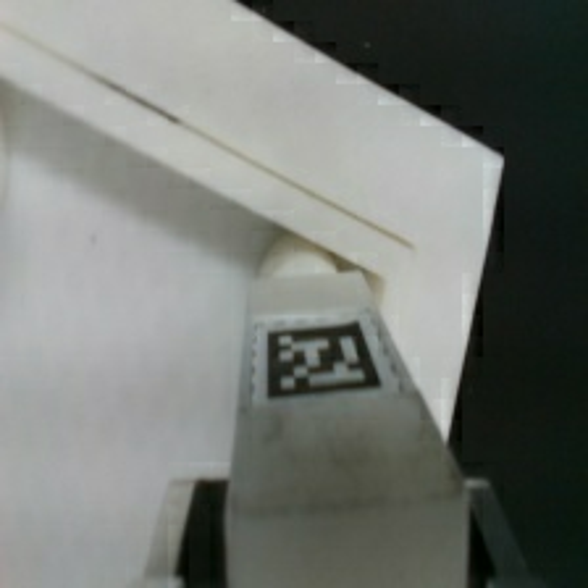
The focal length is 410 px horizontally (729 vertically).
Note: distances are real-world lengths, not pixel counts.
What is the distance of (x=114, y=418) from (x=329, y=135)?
0.095 m

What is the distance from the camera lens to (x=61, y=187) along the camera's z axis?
5.38 inches

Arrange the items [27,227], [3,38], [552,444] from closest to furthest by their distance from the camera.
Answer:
1. [3,38]
2. [27,227]
3. [552,444]

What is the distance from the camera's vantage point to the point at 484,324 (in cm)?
15.2

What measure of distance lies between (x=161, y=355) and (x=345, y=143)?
3.03 inches

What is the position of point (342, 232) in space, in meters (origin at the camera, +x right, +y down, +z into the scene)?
(0.013, -0.009, 0.118)

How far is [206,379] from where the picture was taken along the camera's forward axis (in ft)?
0.484

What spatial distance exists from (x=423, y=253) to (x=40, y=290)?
125 millimetres

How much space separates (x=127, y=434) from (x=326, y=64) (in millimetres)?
100

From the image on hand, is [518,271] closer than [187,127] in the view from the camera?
No

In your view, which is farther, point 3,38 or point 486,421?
point 486,421

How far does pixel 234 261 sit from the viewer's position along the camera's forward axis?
143 mm

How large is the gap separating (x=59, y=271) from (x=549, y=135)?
170 millimetres

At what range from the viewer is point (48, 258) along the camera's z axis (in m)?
0.139

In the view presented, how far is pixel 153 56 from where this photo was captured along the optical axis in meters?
0.110

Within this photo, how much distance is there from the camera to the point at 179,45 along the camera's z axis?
0.110 meters

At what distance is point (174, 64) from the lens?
0.110 m

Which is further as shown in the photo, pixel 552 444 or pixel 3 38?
pixel 552 444

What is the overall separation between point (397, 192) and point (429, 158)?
10 millimetres

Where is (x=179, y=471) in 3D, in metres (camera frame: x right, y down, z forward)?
(-0.043, 0.037, 0.151)

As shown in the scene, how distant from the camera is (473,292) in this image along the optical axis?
12.3 cm

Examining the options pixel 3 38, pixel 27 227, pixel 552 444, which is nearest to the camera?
pixel 3 38

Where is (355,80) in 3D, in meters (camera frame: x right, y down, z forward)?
(0.016, -0.032, 0.114)
